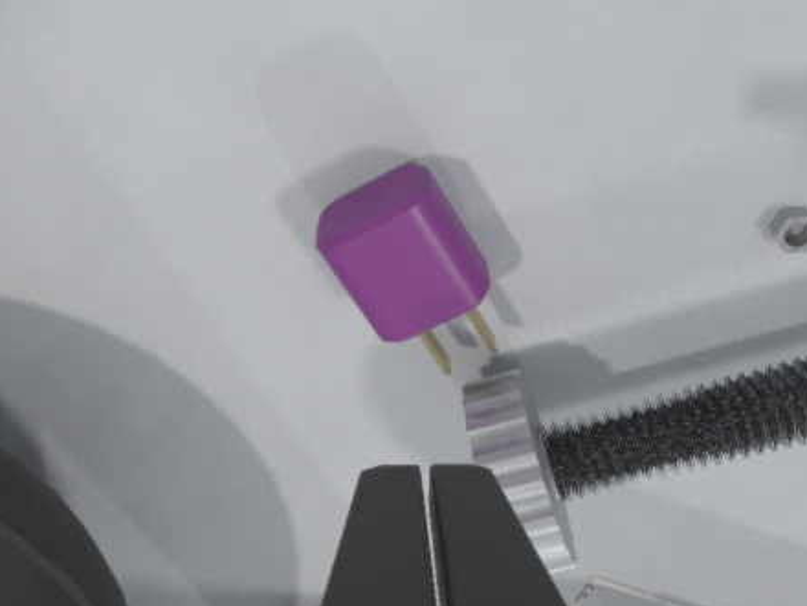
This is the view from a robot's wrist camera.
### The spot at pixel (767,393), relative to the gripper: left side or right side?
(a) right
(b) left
a

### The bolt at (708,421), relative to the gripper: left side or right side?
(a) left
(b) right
b

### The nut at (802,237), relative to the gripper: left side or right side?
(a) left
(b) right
b

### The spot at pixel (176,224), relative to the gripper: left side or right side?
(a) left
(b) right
a

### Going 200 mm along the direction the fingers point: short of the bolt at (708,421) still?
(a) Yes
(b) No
b

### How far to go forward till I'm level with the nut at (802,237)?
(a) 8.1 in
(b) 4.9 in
b

